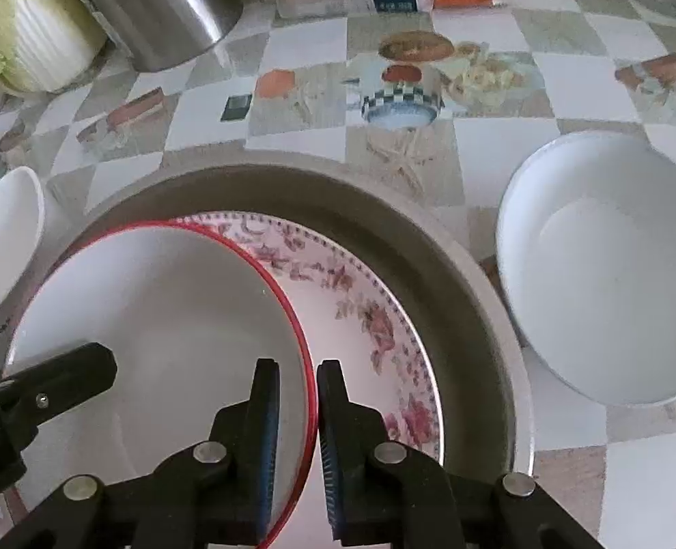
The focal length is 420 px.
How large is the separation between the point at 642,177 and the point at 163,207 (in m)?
0.22

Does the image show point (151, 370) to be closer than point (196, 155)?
Yes

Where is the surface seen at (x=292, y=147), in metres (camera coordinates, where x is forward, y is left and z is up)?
(0.252, 0.027, 0.079)

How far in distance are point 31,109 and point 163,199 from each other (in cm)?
36.2

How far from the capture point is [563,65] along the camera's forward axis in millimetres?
235

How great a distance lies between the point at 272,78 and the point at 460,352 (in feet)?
0.78

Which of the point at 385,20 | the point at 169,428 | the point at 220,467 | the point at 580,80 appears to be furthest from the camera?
the point at 385,20

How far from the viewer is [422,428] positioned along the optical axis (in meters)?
0.13

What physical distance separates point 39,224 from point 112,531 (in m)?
0.20

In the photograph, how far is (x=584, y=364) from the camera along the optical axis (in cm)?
15.9

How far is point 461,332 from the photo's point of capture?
0.459ft

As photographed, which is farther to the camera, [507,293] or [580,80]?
[580,80]

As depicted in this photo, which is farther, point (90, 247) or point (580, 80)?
point (580, 80)

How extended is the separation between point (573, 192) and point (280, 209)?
0.433ft

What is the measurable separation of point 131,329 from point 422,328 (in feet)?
0.37

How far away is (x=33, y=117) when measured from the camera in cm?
35.3

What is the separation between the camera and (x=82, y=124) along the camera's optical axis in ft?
1.05

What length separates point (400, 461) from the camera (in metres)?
0.08

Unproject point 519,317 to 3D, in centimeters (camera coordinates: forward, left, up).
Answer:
(13.5, -6.3, -1.5)

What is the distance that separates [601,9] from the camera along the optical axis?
25.1 cm

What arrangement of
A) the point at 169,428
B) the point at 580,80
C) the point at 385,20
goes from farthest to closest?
1. the point at 385,20
2. the point at 580,80
3. the point at 169,428

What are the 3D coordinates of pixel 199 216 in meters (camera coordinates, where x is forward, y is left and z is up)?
(0.172, 0.059, 0.025)

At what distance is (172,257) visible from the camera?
0.445ft
